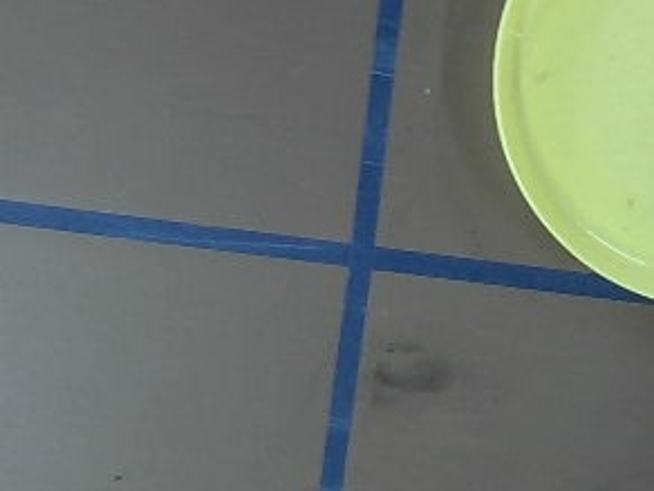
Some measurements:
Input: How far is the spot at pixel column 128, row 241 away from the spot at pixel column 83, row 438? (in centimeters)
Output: I get 8.8 cm.
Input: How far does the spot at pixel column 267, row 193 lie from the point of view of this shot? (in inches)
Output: I'd estimate 17.2 in.
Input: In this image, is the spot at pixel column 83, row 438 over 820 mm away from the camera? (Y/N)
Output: N
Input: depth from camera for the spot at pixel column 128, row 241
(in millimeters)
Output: Depth: 439 mm.
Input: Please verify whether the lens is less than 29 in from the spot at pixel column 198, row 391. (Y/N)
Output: Y
